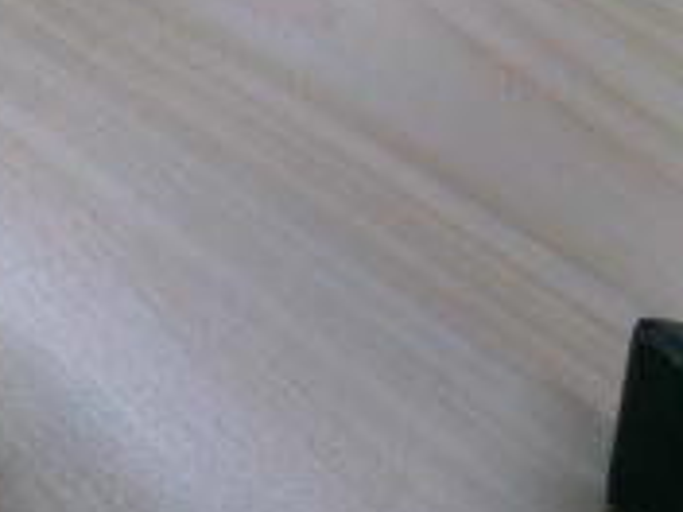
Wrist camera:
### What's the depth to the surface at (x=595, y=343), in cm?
11.9cm

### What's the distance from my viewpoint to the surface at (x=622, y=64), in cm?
14.7cm

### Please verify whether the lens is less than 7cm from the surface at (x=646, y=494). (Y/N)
N

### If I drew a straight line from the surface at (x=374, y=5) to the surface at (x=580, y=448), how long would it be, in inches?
3.1in

